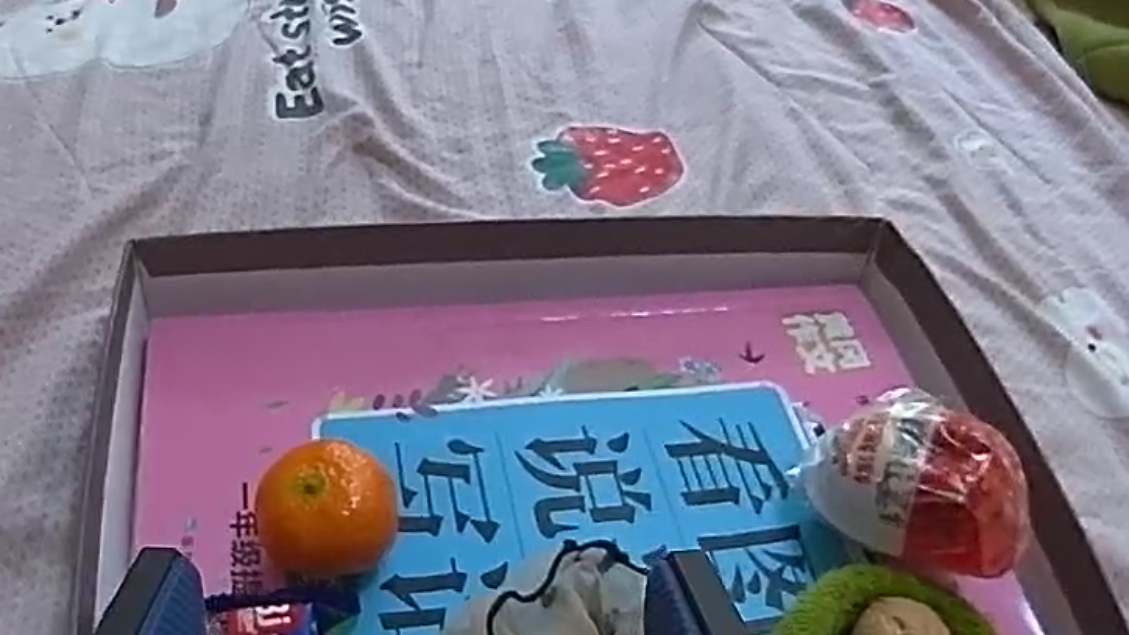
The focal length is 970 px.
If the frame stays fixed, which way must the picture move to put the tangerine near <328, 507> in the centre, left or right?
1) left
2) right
2)
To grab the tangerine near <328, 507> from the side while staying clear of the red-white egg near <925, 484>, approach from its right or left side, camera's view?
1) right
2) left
2)
